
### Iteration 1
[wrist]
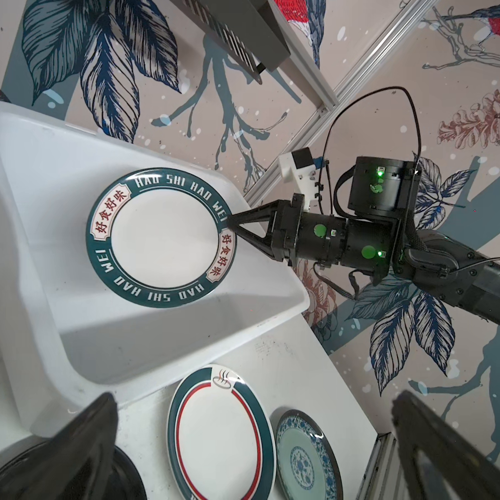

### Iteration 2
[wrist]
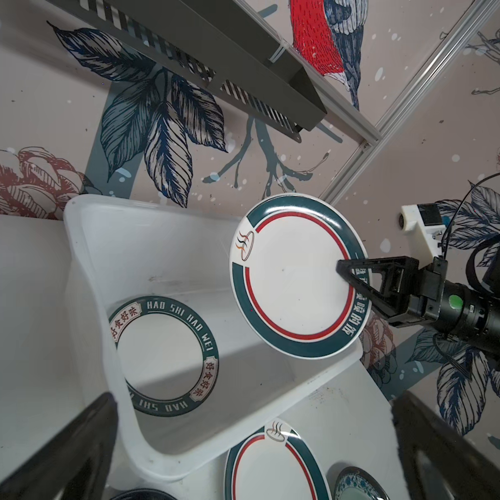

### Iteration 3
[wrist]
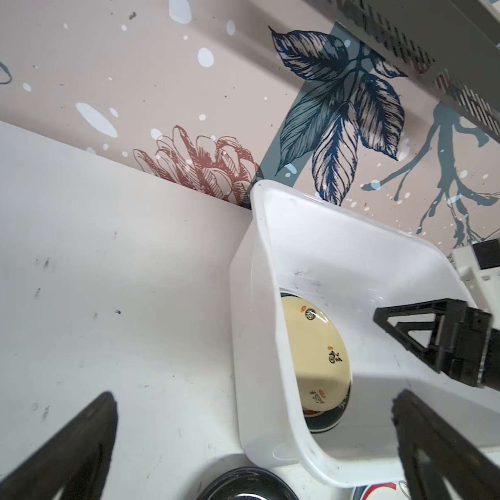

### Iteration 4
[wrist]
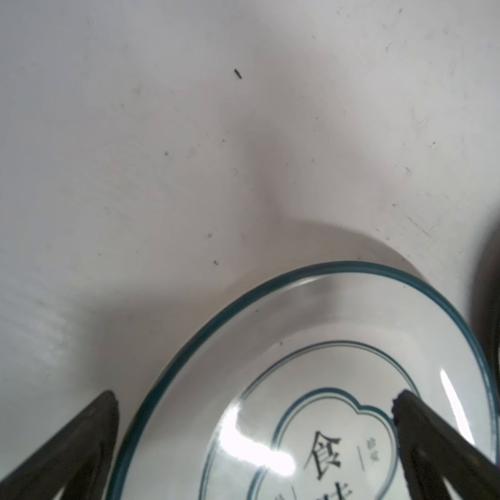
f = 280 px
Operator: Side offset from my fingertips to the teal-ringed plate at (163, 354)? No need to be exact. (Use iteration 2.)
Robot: left by 134 mm
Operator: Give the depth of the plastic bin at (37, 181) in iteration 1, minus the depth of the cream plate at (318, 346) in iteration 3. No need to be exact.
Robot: -76 mm
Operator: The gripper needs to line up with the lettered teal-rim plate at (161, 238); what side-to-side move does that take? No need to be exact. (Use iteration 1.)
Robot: left by 115 mm
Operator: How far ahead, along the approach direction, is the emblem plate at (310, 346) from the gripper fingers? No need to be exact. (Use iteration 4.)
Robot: 29 mm
